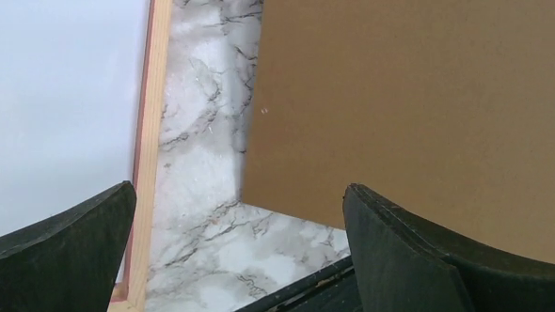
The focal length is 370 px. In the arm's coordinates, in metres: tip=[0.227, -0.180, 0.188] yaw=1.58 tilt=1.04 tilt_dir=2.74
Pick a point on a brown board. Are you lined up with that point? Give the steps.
Brown board: pixel (405, 82)
Going straight down, the gripper lands at: (128, 178)
Gap right in the picture ≈ 0.153 m
Gap up in the picture ≈ 0.068 m
Picture right, in the arm's axes = (cos(yaw), sin(yaw)) = (cos(1.58), sin(1.58)) = (-0.009, 1.000)
Picture up, in the arm's axes = (-sin(yaw), cos(yaw)) = (-1.000, -0.009)
Move = gap right × picture right + gap up × picture up = 0.153 × (-0.009, 1.000) + 0.068 × (-1.000, -0.009) = (-0.069, 0.152) m
Target = tip + move = (0.227, -0.180) + (-0.069, 0.152) = (0.158, -0.028) m
Length of the move = √((-0.069)² + 0.152²) = 0.167 m
Lined up (within 0.02 m)? 0.167 ≥ 0.02, so no
